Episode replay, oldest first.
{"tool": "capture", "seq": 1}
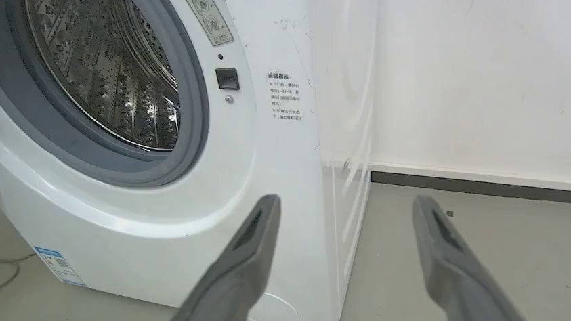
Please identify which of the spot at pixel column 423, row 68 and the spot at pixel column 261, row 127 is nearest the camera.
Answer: The spot at pixel column 261, row 127
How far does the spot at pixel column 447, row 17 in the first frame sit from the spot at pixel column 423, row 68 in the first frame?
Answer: About 0.117 m
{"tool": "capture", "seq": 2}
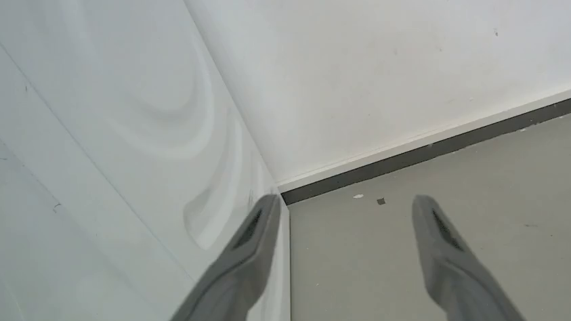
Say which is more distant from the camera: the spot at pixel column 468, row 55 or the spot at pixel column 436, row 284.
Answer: The spot at pixel column 468, row 55
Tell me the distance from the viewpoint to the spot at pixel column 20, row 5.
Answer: About 0.260 m
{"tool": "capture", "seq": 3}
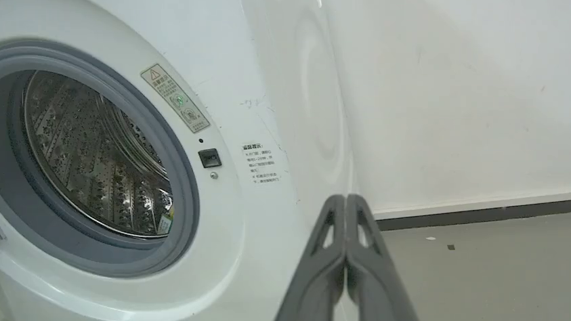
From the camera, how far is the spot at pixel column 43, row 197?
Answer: About 0.600 m
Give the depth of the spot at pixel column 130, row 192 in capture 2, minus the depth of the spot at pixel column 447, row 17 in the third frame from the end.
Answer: -0.386 m
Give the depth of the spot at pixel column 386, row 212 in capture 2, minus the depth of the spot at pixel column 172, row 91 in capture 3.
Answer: 0.320 m
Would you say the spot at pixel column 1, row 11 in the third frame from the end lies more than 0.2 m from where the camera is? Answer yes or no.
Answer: Yes
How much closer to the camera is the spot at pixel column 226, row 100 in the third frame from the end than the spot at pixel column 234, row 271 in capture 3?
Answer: 0.070 m
